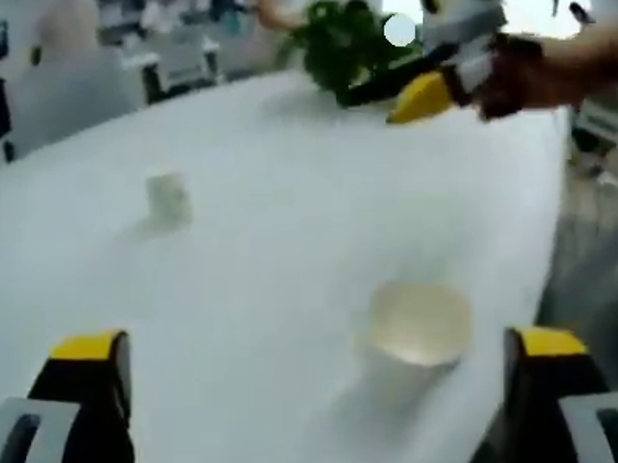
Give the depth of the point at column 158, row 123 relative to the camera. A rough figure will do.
about 850 millimetres
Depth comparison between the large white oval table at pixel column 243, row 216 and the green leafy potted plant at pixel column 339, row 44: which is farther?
the green leafy potted plant
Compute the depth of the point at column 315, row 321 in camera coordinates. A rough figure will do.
about 324 millimetres
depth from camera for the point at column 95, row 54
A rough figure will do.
about 829 millimetres
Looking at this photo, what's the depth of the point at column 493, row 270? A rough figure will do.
about 362 millimetres
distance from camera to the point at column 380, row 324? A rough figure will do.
about 194 millimetres
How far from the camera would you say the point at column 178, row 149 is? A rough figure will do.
about 678 millimetres
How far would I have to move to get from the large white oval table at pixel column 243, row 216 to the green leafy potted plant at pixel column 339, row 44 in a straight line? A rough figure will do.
about 471 millimetres
